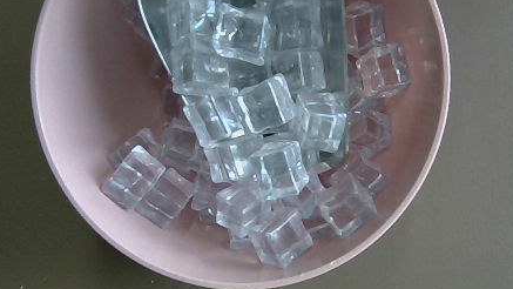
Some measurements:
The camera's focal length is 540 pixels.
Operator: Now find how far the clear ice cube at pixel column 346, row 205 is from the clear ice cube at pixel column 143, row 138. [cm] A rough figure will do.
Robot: 12
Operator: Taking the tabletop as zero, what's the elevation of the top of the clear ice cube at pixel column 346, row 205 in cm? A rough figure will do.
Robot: 8
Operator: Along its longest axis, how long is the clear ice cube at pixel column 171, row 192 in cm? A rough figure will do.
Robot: 3
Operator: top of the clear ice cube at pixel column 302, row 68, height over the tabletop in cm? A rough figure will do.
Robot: 9
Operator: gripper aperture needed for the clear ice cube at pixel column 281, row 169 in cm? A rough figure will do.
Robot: 2
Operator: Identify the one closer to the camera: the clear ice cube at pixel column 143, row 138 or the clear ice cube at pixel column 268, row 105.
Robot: clear ice cube at pixel column 268, row 105
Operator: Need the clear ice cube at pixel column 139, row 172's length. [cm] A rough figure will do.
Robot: 3
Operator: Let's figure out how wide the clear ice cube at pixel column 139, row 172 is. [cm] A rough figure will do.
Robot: 2
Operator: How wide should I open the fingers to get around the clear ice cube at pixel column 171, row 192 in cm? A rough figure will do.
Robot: 2
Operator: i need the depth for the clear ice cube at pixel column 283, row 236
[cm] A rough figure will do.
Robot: 28
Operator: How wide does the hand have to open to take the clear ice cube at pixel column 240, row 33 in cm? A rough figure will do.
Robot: 3
